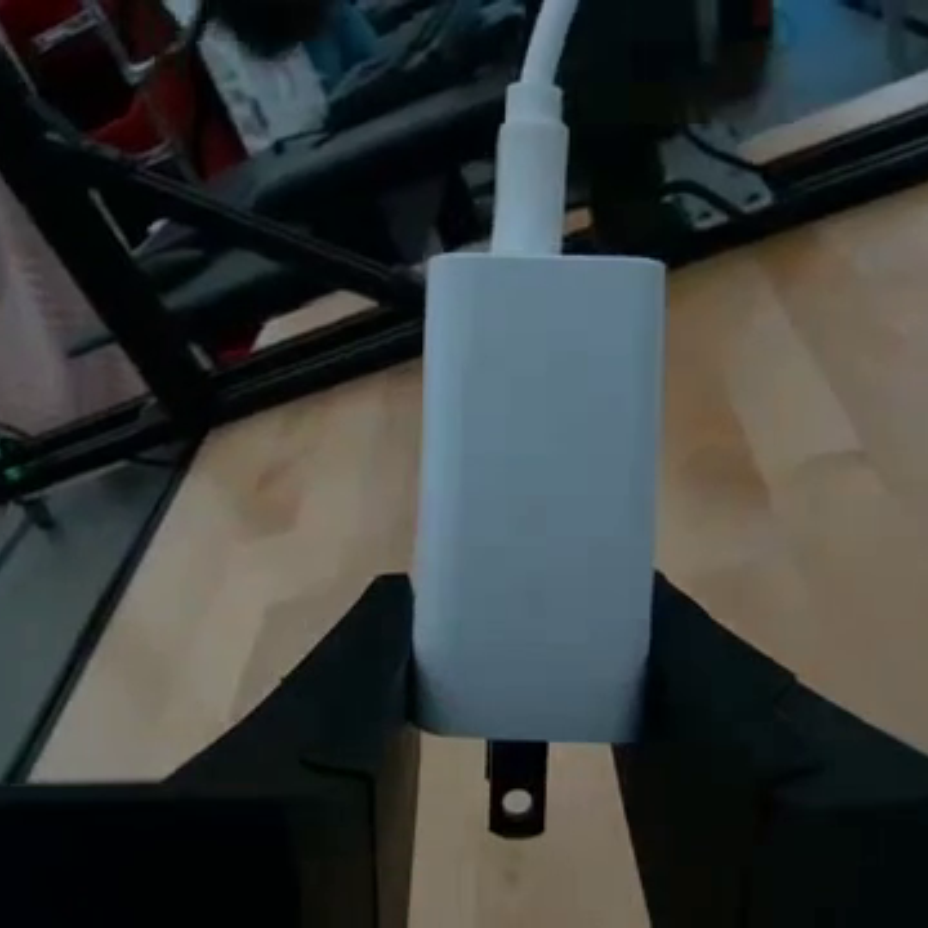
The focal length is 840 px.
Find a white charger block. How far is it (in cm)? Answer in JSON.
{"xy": [540, 491], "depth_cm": 8.5}
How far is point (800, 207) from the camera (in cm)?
53.0
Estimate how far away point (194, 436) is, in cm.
63.8
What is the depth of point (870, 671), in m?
0.272
